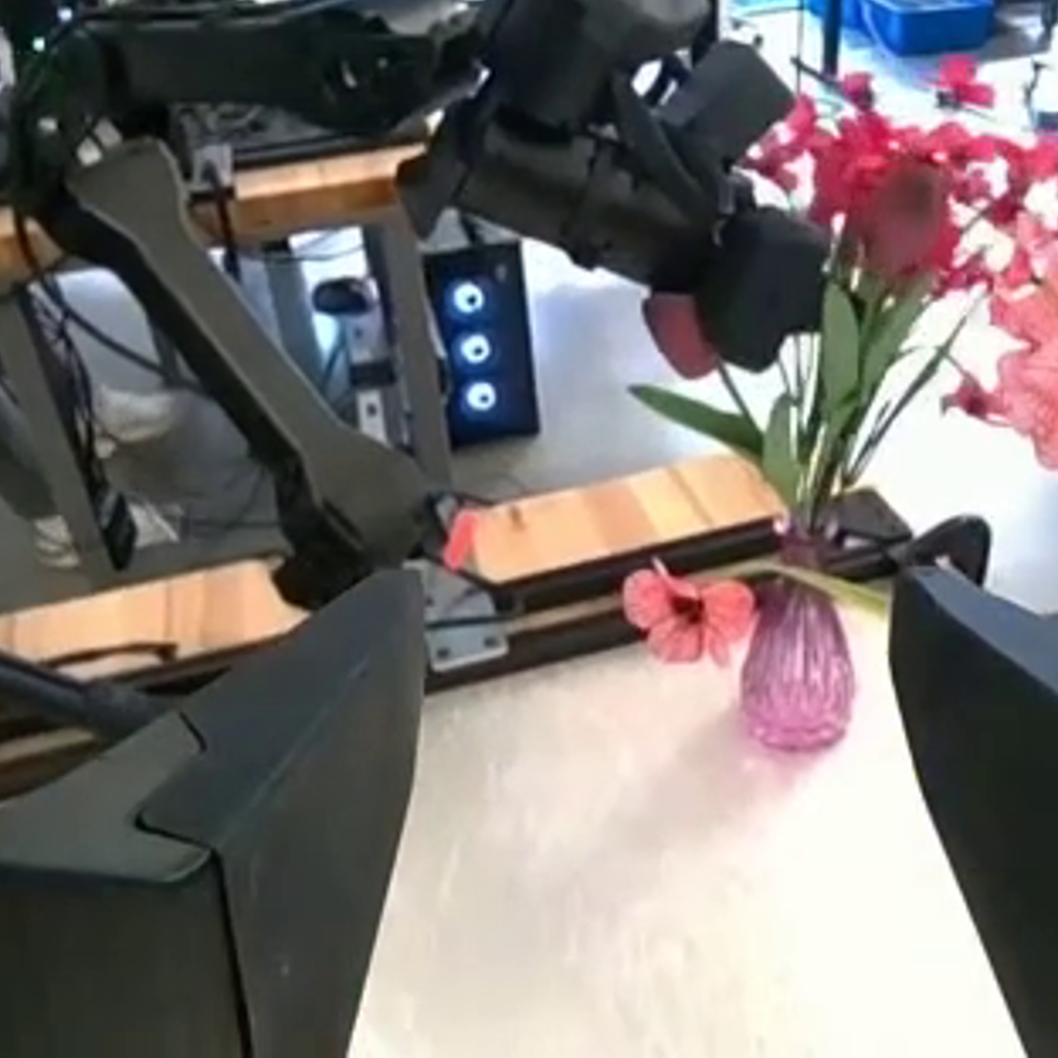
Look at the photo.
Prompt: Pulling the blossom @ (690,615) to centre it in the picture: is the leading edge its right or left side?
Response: left

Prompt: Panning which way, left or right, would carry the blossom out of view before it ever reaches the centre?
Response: left

